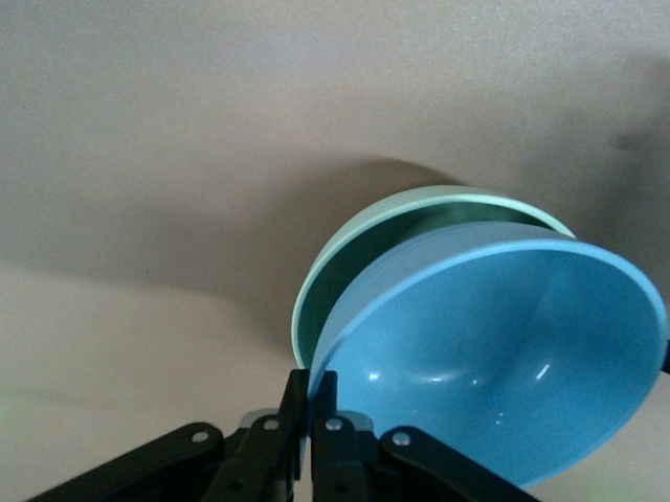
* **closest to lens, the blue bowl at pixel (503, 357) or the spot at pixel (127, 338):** blue bowl at pixel (503, 357)
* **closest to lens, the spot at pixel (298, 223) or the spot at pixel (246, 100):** spot at pixel (246, 100)
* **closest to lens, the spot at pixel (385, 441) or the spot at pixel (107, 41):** spot at pixel (385, 441)
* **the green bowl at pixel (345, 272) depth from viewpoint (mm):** 202
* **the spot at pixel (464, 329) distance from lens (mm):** 194
